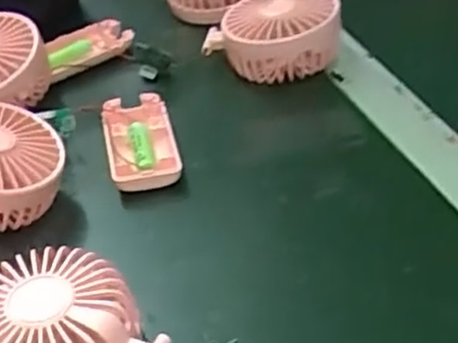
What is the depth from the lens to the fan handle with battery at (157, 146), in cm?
48.3
